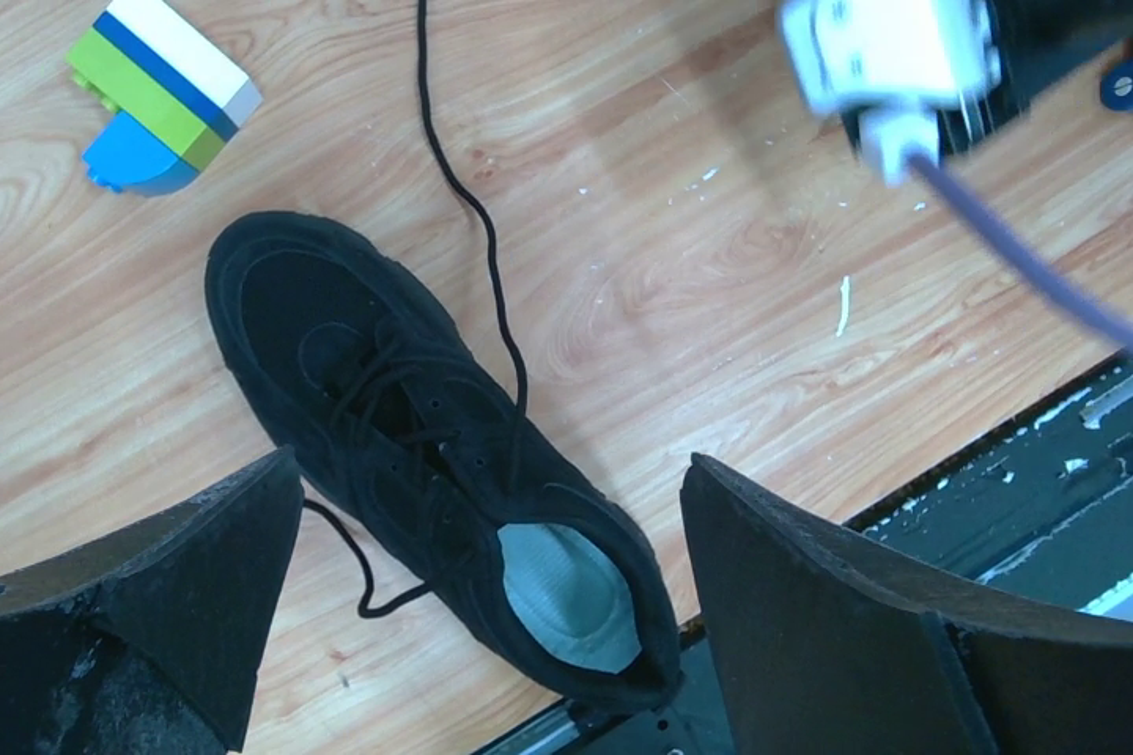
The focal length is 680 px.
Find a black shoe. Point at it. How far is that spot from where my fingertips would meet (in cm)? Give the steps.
Where the fingertips would meet: at (490, 464), depth ≈ 14.9 cm
Black shoe: at (370, 392), depth ≈ 27.5 cm
Forward = object depth - fingertip depth = 27.5 - 14.9 = 12.6 cm
Right of the fingertips ≈ -5.0 cm
Down from the fingertips ≈ -1.4 cm
Straight-line distance = √(forward² + right² + down²) = √(12.6² + (-5.0)² + (-1.4)²) = 13.6 cm
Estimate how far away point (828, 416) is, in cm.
38.4
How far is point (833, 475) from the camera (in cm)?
38.7
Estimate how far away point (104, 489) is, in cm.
34.2
